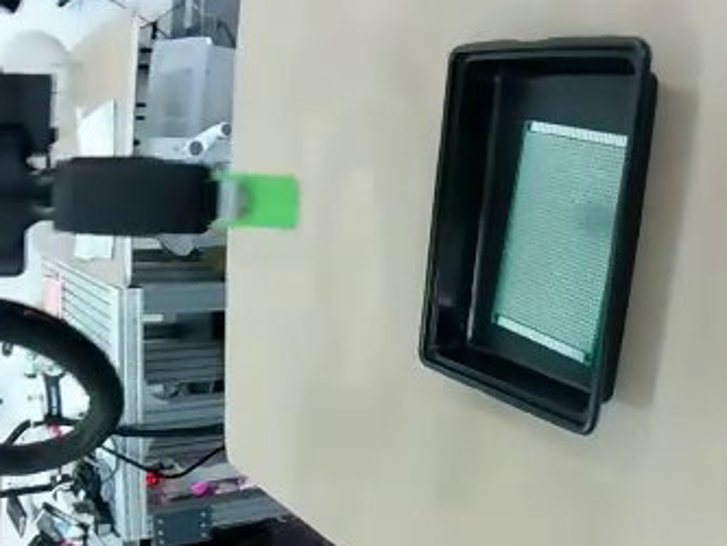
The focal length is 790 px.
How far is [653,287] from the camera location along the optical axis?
0.360 metres

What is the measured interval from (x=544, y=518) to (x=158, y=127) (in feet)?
5.763

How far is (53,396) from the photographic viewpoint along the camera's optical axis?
1654mm

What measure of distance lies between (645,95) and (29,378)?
164.0cm

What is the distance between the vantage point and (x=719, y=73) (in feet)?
1.071

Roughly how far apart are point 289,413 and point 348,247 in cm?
17.5

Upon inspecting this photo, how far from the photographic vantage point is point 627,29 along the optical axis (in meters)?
0.369

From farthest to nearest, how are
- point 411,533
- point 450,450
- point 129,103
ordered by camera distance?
point 129,103 > point 411,533 > point 450,450

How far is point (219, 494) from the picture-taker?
1.921 m

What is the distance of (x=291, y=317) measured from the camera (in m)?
0.666

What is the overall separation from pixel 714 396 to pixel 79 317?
6.188ft

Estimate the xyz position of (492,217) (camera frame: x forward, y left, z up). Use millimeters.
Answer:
(453, -75, 33)

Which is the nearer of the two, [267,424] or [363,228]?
[363,228]

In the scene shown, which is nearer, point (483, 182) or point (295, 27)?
point (483, 182)

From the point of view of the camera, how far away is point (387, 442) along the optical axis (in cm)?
55.0

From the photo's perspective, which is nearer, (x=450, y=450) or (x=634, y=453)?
(x=634, y=453)

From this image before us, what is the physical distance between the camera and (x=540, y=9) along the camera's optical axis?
42.0cm

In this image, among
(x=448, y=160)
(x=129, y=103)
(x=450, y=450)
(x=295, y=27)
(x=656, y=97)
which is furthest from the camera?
(x=129, y=103)

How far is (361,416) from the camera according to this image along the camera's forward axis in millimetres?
579

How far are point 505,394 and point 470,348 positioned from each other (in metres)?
0.061

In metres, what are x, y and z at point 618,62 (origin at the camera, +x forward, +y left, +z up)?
(0.351, -0.120, 0.103)

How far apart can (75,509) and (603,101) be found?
1896 mm

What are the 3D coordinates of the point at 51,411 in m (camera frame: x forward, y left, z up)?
(1.650, 0.709, -0.298)
